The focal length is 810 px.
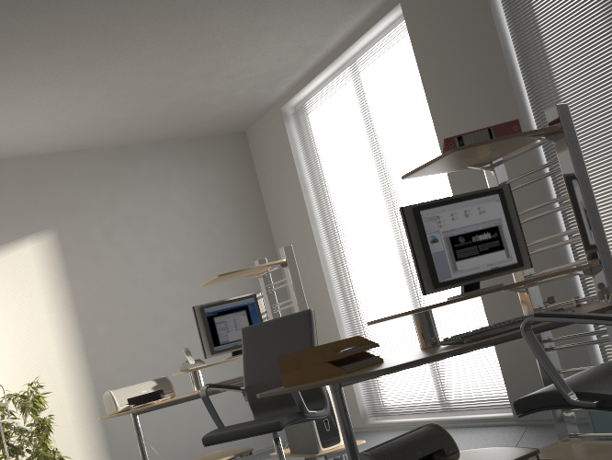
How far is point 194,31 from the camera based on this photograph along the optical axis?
539 cm

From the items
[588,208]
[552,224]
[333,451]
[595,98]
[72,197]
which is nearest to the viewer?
[588,208]

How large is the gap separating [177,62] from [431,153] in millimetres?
1902

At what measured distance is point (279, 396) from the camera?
455cm

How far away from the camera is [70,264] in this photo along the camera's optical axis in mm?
7013

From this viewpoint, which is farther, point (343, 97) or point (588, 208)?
point (343, 97)

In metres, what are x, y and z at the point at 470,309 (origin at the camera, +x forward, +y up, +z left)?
(5.73, -0.57, -1.17)

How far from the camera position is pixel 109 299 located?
7087mm

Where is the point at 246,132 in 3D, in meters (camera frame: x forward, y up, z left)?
(8.03, 0.94, 0.57)

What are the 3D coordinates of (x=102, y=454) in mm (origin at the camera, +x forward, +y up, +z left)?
(6755, -1852, 1681)

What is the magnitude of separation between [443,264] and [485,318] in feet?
7.95

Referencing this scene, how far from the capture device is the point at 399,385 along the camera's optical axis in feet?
22.0

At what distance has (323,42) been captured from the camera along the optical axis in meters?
6.17

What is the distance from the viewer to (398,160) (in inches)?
236

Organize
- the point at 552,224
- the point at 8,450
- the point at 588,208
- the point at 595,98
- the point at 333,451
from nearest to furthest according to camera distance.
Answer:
the point at 588,208 → the point at 595,98 → the point at 552,224 → the point at 333,451 → the point at 8,450

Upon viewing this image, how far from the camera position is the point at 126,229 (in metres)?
7.30

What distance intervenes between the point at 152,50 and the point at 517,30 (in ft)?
7.79

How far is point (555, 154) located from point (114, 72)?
119 inches

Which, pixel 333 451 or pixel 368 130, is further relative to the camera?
pixel 368 130

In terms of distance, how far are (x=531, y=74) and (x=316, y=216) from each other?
2905 millimetres

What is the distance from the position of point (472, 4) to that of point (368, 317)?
2.95 metres

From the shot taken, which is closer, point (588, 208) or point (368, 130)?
point (588, 208)

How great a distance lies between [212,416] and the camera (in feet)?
14.4
